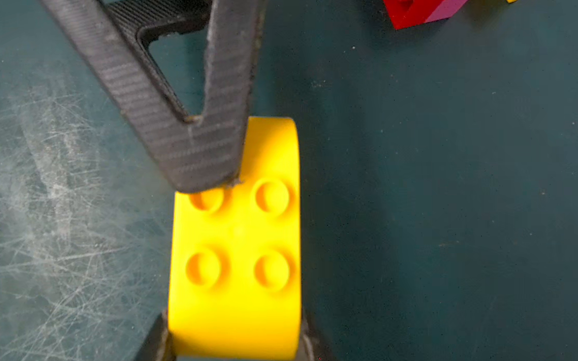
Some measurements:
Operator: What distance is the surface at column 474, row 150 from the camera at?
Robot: about 228 millimetres
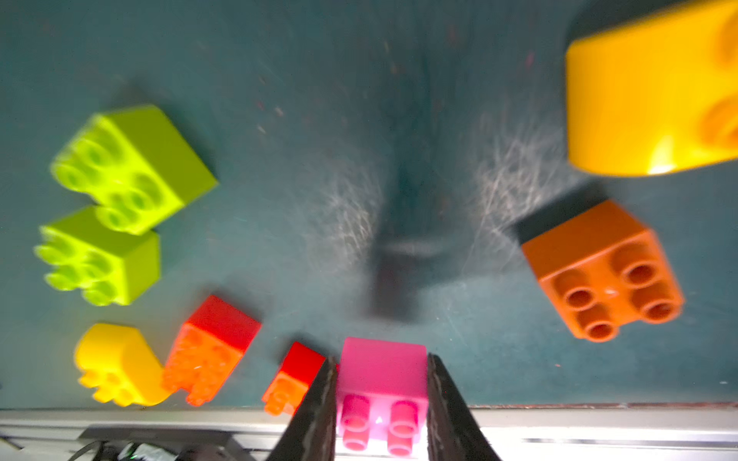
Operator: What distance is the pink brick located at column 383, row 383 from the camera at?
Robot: about 85 millimetres
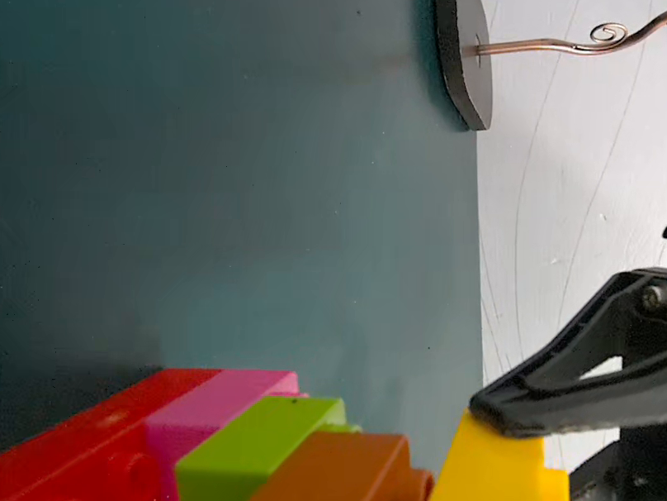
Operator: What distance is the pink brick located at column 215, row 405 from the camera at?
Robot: about 121 millimetres
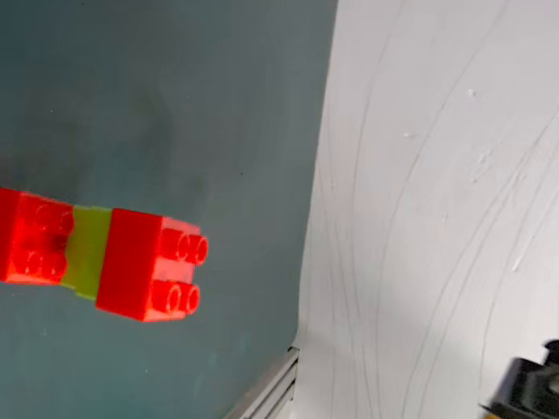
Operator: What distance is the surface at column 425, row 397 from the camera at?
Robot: about 737 millimetres
